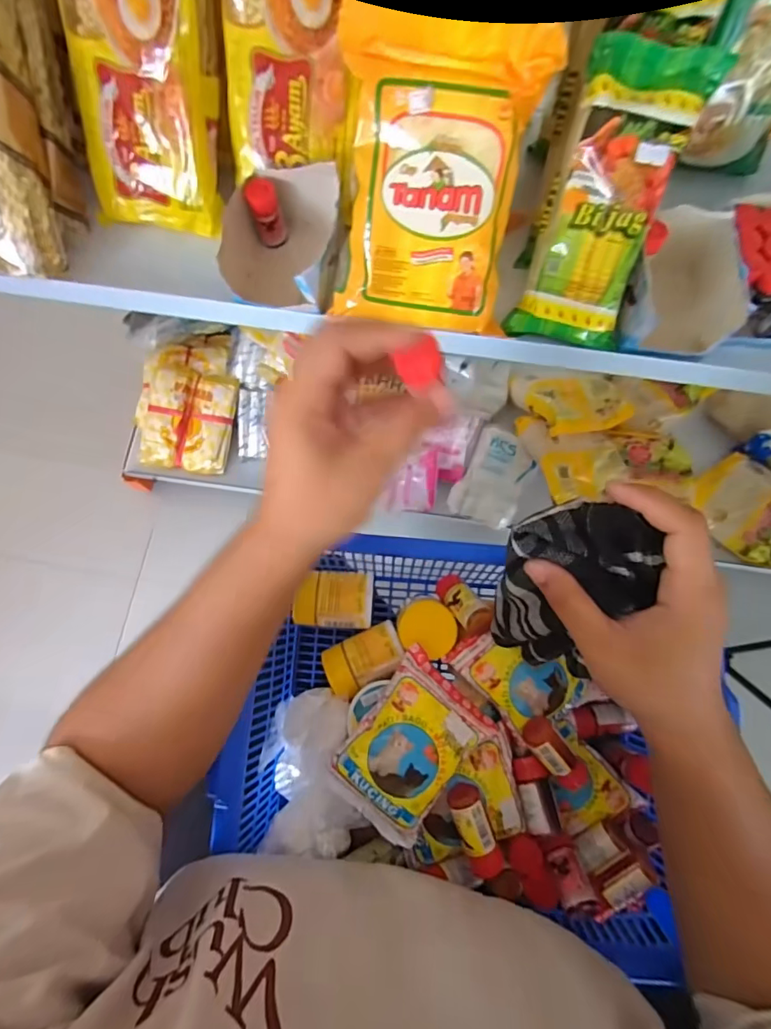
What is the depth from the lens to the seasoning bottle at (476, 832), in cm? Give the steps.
Edge pixels: (456, 783), (493, 878)
Real size across the view ~ 7.0 cm
Size in the image = sqrt((493 - 456)**2 + (878 - 783)**2) = 102 px
Focal length ~ 480 px
Depth = focal length * real size / size in the image = 480 * 7.0 / 102 = 32.9 cm
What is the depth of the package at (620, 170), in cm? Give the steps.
Edge pixels: (666, 44), (569, 345)
Real size across the view ~ 24.4 cm
Size in the image = sqrt((666 - 569)**2 + (345 - 44)**2) = 316 px
Depth = focal length * real size / size in the image = 480 * 24.4 / 316 = 37.1 cm
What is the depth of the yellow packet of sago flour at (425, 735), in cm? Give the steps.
Edge pixels: (457, 691), (361, 811)
Real size across the view ~ 10.7 cm
Size in the image = sqrt((457 - 361)**2 + (811 - 691)**2) = 154 px
Depth = focal length * real size / size in the image = 480 * 10.7 / 154 = 33.4 cm
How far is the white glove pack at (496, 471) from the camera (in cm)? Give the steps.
Edge pixels: (511, 432), (475, 521)
Real size across the view ~ 15.9 cm
Size in the image = sqrt((511 - 475)**2 + (521 - 432)**2) = 96 px
Depth = focal length * real size / size in the image = 480 * 15.9 / 96 = 79.5 cm
